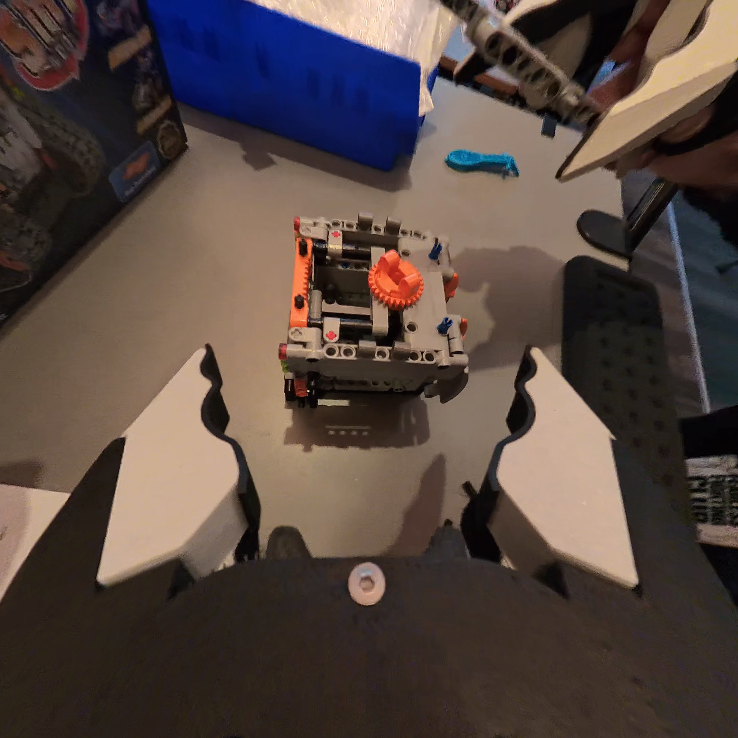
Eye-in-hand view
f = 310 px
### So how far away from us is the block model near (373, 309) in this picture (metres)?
0.157

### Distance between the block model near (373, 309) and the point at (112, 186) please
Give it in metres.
0.250

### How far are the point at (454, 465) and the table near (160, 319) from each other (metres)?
0.248

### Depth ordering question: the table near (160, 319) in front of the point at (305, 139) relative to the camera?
Yes

